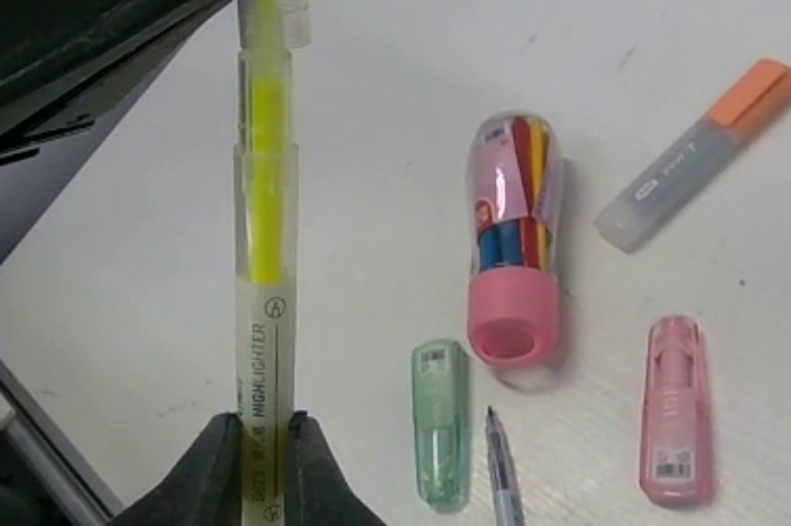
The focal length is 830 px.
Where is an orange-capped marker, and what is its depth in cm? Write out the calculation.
Pixel: (699, 154)
Edge pixels: (610, 241), (790, 68)
Apparent size = √((790 − 610)² + (241 − 68)²) = 250 px
Real size ≈ 11.6 cm
Distance from the camera = focal length × real size / apparent size = 830 × 11.6 / 250 = 38.5 cm
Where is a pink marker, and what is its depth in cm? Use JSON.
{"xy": [676, 419], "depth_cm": 34.4}
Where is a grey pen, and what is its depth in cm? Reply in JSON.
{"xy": [505, 503], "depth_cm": 36.8}
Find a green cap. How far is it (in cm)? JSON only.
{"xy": [440, 423], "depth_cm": 39.9}
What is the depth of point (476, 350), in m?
0.393
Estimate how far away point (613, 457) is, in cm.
36.2
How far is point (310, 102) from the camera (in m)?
0.580
